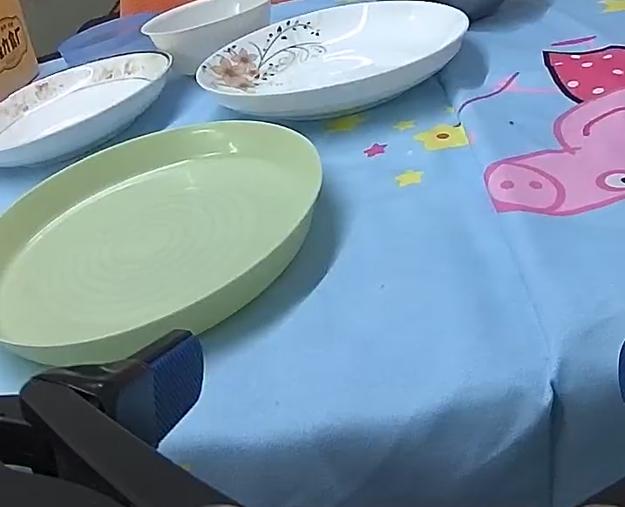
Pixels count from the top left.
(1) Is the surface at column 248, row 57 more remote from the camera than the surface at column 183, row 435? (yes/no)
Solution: yes
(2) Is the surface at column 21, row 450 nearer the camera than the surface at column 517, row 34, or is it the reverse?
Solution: surface at column 21, row 450
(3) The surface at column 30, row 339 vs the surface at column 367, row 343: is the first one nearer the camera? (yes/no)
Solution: no
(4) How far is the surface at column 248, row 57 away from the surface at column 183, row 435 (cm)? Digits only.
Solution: 32.5
